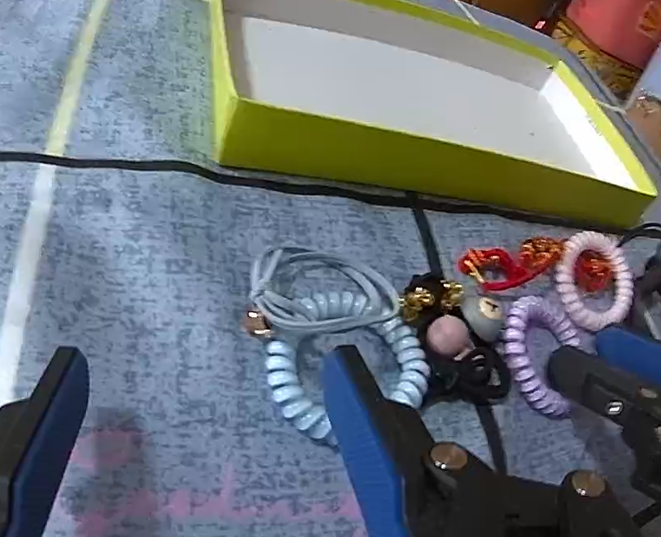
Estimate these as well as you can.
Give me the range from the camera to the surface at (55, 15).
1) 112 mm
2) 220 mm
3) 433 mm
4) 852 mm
2
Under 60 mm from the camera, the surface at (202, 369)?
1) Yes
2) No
2
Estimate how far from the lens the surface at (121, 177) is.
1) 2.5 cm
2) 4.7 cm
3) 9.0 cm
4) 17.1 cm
4
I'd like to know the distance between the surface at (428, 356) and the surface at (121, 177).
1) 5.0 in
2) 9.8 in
1
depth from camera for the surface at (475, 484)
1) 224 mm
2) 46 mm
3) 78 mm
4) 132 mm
3
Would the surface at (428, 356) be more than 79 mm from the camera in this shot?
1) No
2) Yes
2
